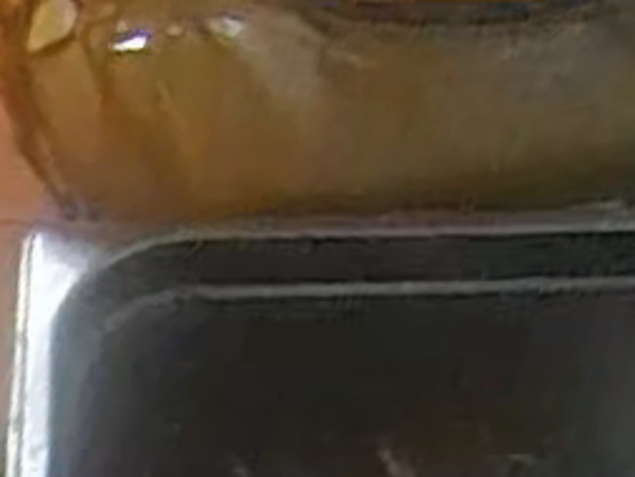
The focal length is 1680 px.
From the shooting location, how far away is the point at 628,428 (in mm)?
596

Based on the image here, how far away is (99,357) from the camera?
0.540m

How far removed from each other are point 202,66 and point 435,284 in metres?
0.101

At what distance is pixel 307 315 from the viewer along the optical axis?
54.4 cm

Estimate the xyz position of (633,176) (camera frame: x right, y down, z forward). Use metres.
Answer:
(0.106, -0.021, 0.567)

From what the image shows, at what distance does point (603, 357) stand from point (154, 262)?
164mm

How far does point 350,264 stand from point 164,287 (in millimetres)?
58

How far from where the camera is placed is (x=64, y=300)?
1.691 ft

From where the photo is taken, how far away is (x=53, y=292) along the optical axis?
51.2cm

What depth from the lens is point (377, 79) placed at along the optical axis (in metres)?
0.529

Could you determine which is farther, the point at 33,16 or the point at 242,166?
the point at 242,166

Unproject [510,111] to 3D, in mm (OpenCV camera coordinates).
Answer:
(62, -41, 543)

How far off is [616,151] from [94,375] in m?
0.186

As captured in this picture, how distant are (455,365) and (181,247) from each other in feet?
0.369

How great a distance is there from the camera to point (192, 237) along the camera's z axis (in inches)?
20.16

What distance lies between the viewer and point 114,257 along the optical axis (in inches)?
20.01

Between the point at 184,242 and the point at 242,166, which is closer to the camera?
the point at 184,242

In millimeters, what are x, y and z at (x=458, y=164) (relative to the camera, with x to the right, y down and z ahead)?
(47, -25, 563)

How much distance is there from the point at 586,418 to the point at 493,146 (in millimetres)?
106

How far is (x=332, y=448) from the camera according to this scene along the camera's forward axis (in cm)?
58.5
